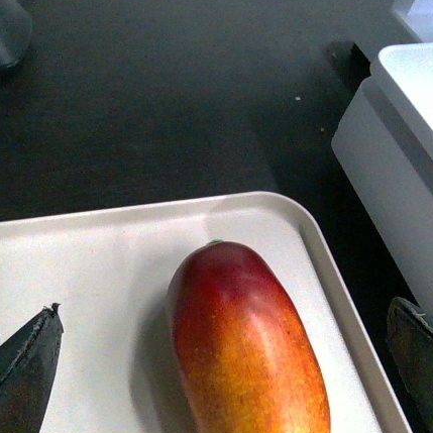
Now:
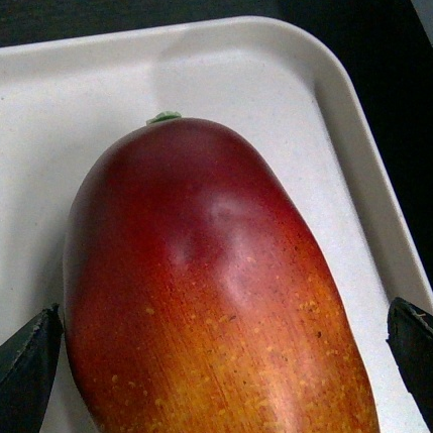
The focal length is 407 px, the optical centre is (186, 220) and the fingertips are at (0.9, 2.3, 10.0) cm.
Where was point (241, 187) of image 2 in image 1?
[253, 270]
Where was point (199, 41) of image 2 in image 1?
[231, 204]
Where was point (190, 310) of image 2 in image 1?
[231, 315]
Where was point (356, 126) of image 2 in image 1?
[323, 250]
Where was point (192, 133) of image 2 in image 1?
[229, 247]
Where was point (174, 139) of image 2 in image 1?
[221, 250]
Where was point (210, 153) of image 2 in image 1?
[239, 256]
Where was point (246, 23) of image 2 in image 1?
[258, 195]
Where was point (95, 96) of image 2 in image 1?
[174, 231]
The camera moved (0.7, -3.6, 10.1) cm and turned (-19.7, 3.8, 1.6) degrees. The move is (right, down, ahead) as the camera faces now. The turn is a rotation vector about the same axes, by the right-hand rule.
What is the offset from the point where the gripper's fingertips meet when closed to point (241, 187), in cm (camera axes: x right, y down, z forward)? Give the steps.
In image 1: (253, 270)
Lens distortion: small
With the camera's turn undone = (253, 270) rotated by (19.7, -3.8, -1.6) degrees = (226, 127)
Shift in y = 127 - 187 = -60 px
Pixels from centre = 127 - 220 = -93 px
Depth = (focal length × move down - pixels from centre × move ahead) / shift = (407 × (-3.6) - (-93) × 10.1) / (-60) = (-1465.2 - (-939.3)) / (-60) = -525.9 / (-60) = 8.8 cm
Right of the camera = (x - centre x) × depth / focal length = (241 - 186) × 8.8 / 407 = 1.2 cm
Down from the camera = (y - centre y) × depth / focal length = (187 - 220) × 8.8 / 407 = -0.7 cm
From the fingertips = (right, down, depth) - fingertips = (1.2, -0.7, 8.8) - (0.9, 2.3, 10.0) = (0.3, -3.0, -1.2) cm
If I closed now, would that point be between the fingertips? no
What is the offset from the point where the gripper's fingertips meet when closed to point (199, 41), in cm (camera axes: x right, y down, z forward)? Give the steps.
In image 1: (231, 204)
Lens distortion: small
With the camera's turn undone = (231, 204) rotated by (19.7, -3.8, -1.6) degrees = (203, 55)
Shift in y = 55 - 41 = 14 px
Pixels from centre = 55 - 220 = -165 px
Depth = (focal length × move down - pixels from centre × move ahead) / shift = (407 × (-3.6) - (-165) × 10.1) / 14 = (-1465.2 - (-1666.5)) / 14 = 201.3 / 14 = 14.4 cm
Right of the camera = (x - centre x) × depth / focal length = (199 - 186) × 14.4 / 407 = 0.5 cm
Down from the camera = (y - centre y) × depth / focal length = (41 - 220) × 14.4 / 407 = -6.3 cm
From the fingertips = (right, down, depth) - fingertips = (0.5, -6.3, 14.4) - (0.9, 2.3, 10.0) = (-0.4, -8.6, 4.4) cm
If I closed now, would that point be between the fingertips? no
